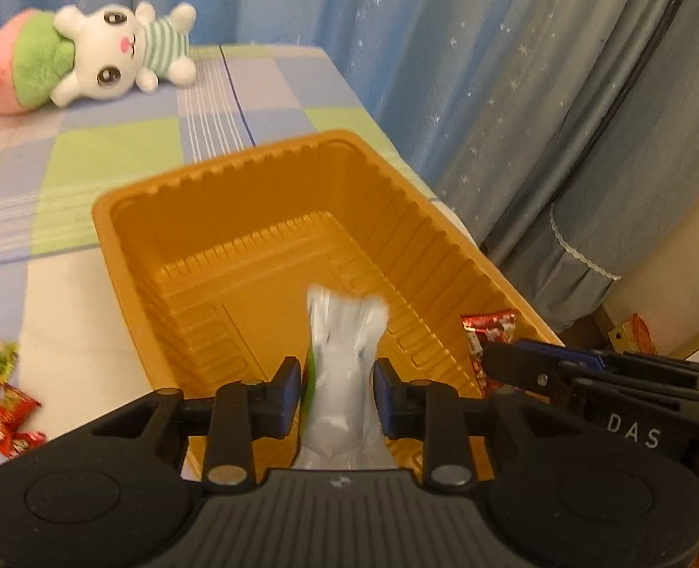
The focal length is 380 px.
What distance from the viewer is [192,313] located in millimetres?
243

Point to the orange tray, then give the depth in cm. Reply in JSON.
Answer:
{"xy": [227, 236], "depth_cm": 28.0}

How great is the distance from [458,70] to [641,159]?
1.872 feet

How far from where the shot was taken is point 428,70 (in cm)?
72.9

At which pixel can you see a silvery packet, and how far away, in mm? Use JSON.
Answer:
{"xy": [343, 358], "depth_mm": 150}

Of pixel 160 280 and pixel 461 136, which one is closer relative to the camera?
pixel 160 280

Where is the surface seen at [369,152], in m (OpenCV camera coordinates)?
(0.016, -0.104, 0.291)

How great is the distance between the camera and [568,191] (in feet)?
3.461

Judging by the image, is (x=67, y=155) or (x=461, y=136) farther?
(x=461, y=136)

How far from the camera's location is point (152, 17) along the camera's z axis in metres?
0.340

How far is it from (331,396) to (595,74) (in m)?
1.168

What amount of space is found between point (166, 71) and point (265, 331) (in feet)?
1.201

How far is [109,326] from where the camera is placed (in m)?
0.222

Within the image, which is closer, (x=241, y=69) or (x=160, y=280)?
(x=160, y=280)

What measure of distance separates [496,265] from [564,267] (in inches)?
12.65

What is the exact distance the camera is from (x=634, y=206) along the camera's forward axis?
844mm

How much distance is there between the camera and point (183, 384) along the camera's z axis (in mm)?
167

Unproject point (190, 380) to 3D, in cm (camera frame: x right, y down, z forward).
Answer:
(-8.5, 5.2, 18.9)

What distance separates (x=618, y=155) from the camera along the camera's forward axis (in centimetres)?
83.1
